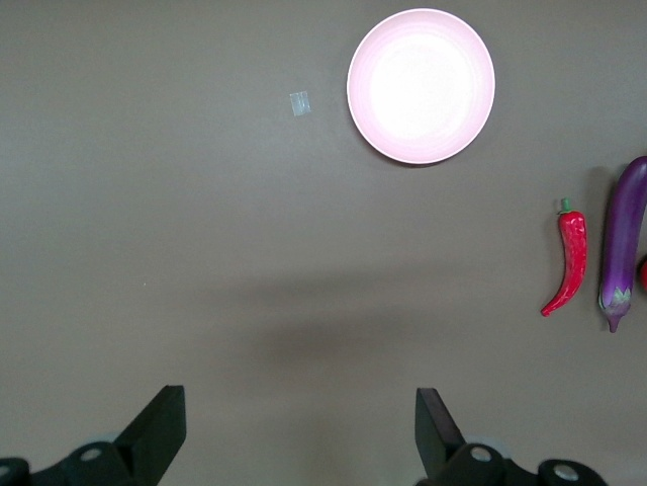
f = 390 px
breadth of the pink plate at x=421, y=73 (millimetres) = 195
